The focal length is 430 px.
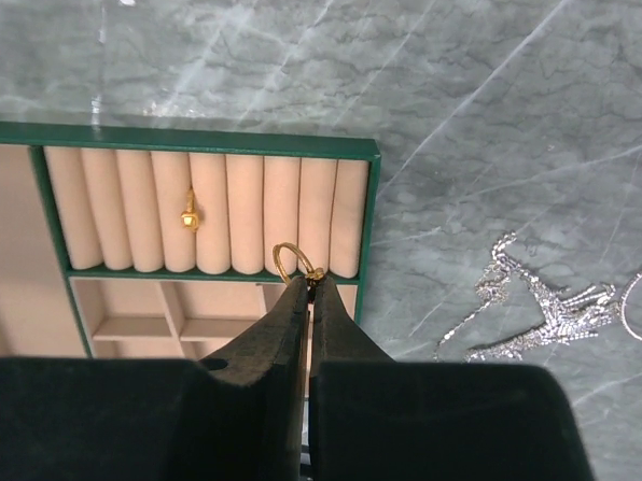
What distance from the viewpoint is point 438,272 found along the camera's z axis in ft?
0.784

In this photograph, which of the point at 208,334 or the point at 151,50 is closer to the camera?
the point at 151,50

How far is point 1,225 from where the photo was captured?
0.216 m

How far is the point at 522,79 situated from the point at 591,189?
0.239 feet

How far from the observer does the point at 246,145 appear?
0.183 metres

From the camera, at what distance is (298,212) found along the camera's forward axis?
20.0 cm

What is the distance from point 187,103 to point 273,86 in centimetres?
4.0

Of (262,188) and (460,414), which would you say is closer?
(460,414)

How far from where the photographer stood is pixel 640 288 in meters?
0.246

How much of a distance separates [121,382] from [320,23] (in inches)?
6.97

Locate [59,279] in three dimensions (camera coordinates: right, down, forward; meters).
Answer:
(-0.142, 0.021, 0.231)

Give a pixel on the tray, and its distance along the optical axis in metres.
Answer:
[191,138], 0.188 metres

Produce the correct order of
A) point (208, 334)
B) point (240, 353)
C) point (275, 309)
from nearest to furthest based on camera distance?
1. point (240, 353)
2. point (275, 309)
3. point (208, 334)

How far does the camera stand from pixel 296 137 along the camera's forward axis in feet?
0.646

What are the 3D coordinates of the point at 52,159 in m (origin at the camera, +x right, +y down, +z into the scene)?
(-0.116, -0.035, 0.183)

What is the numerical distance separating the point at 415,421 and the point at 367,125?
18.0cm

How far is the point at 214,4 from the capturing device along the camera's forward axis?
0.567 ft

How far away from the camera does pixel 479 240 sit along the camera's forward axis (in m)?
0.229

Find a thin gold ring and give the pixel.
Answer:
[278,257]
